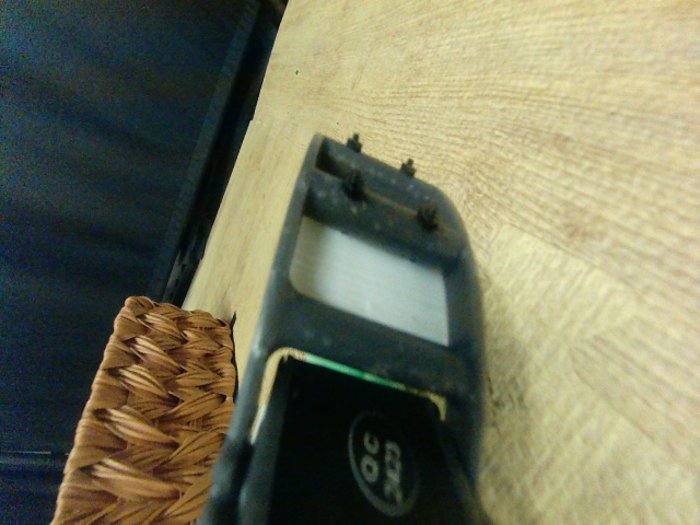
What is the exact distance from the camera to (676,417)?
0.053 m

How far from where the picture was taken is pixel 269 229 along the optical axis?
26.8 centimetres

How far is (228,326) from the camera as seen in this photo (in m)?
0.265
